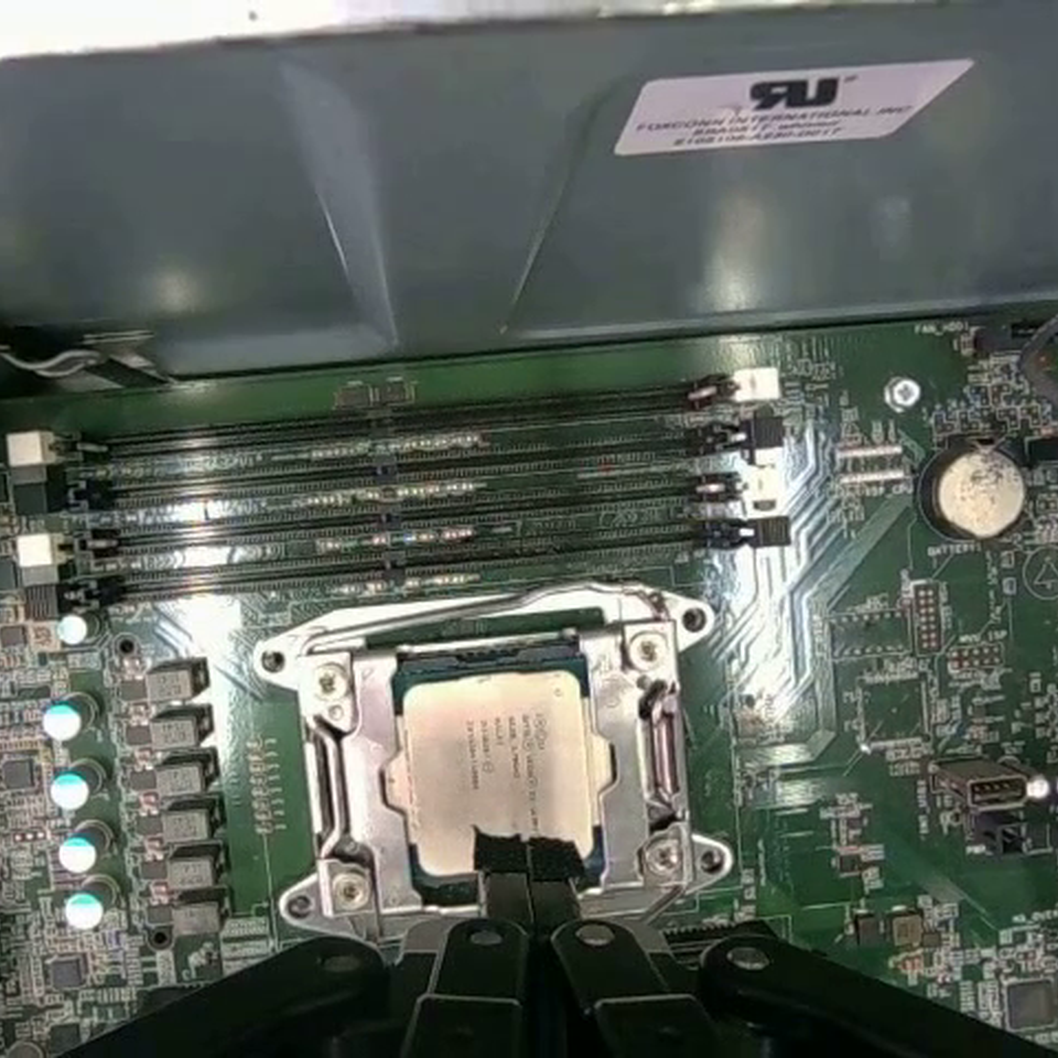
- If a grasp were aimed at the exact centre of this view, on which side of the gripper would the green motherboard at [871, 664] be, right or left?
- Right
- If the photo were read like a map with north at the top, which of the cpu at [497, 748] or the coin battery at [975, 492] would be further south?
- The cpu
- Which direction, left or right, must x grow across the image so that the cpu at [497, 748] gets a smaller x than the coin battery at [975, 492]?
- Right
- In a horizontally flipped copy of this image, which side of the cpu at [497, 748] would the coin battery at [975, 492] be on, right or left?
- Left
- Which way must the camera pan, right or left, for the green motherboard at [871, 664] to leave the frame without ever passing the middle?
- Left
